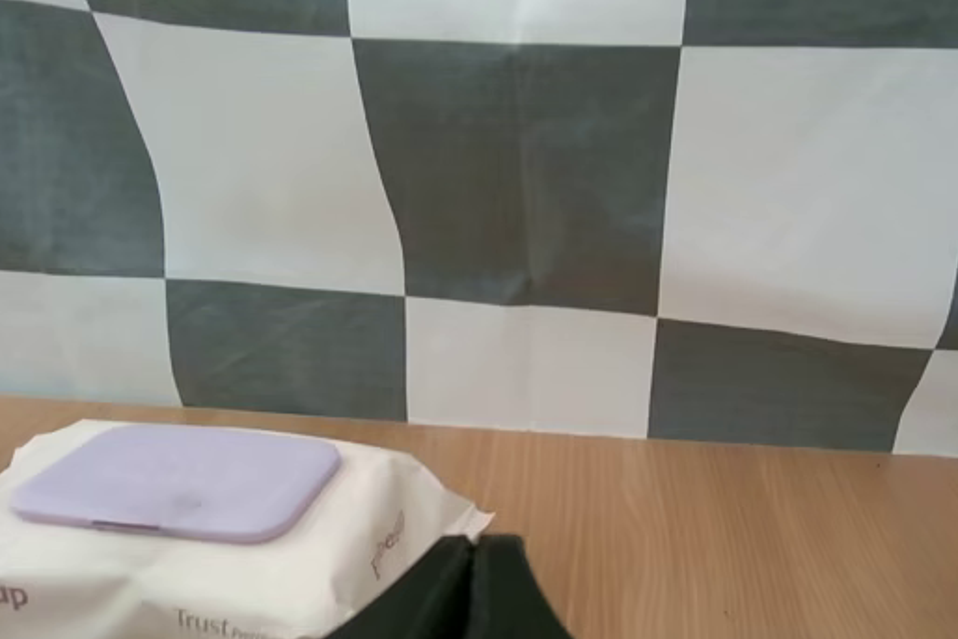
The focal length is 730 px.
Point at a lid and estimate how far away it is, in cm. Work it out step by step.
Location: (176, 481)
Edge pixels: (51, 466), (318, 496)
Size in the image = sqrt((318 - 51)^2 + (496 - 466)^2) = 269 px
Real size: about 10.9 cm
Distance = focal length * real size / size in the image = 730 * 10.9 / 269 = 29.6 cm
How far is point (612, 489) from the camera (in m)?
0.397
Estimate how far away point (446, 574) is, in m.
0.096
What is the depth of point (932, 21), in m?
0.335
